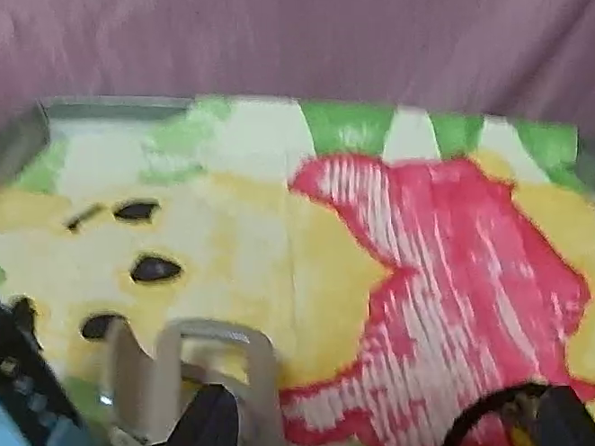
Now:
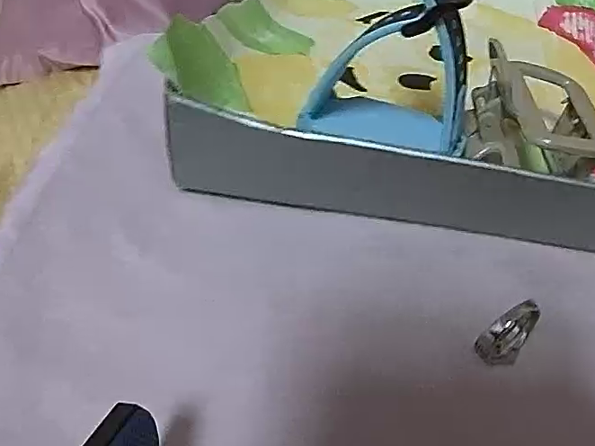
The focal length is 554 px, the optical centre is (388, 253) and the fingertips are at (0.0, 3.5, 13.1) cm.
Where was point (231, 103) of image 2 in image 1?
out of view
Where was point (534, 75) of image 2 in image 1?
[202, 332]
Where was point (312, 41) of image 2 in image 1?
[3, 274]
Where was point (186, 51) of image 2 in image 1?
out of view
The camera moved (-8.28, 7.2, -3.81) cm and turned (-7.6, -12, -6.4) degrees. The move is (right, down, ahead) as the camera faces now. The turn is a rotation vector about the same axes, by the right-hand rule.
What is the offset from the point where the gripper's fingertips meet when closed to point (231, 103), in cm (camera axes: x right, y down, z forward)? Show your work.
Match in image 1: out of view, so can't triangulate
Estimated depth ≈ 19.8 cm
Right of the camera ≈ -6.0 cm
Down from the camera ≈ -5.7 cm
From the fingertips = (right, down, depth) - fingertips = (-6.0, -5.7, 19.8) - (0.0, 3.5, 13.1) = (-6.0, -9.2, 6.7) cm
If I closed now, would that point be between the fingertips? no
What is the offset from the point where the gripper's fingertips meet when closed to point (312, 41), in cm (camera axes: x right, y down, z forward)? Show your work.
Match in image 1: (3, 274)
Lens distortion: too large to triangulate
Estimated depth ≈ 26.4 cm
Right of the camera ≈ -3.9 cm
Down from the camera ≈ -10.7 cm
From the fingertips = (right, down, depth) - fingertips = (-3.9, -10.7, 26.4) - (0.0, 3.5, 13.1) = (-3.9, -14.2, 13.3) cm
If I closed now, would that point be between the fingertips? no
